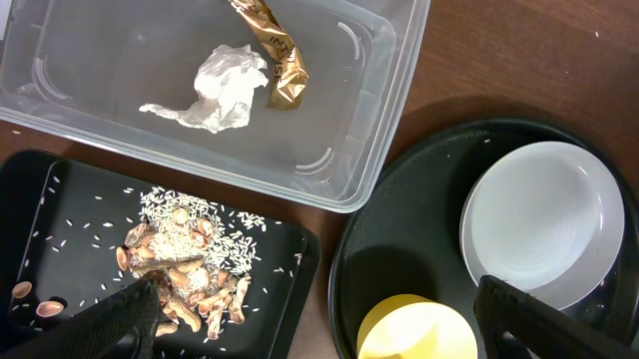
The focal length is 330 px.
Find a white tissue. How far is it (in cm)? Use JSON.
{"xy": [230, 76], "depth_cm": 26.1}
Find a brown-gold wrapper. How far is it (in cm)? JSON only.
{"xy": [287, 88], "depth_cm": 28.9}
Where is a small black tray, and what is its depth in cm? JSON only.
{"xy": [67, 273], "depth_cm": 30.6}
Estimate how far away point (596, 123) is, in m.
0.37
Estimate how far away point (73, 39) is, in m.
0.29
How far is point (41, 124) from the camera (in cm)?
21.2
